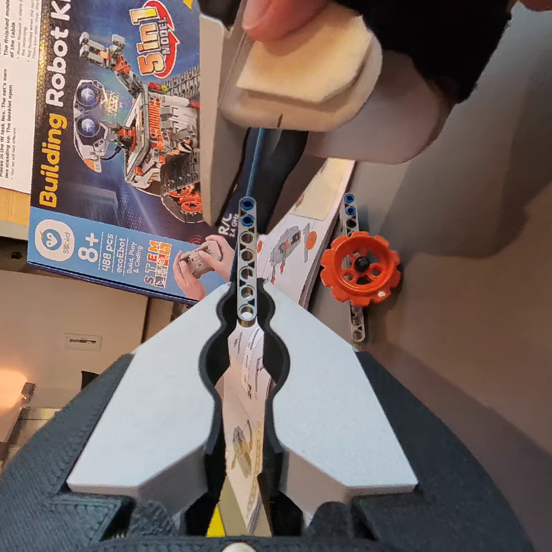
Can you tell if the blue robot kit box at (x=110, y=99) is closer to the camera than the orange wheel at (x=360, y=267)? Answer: no
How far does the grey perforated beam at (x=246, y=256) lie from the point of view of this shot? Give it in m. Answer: Depth: 0.147 meters.
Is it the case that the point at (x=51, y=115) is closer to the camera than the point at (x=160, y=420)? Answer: no
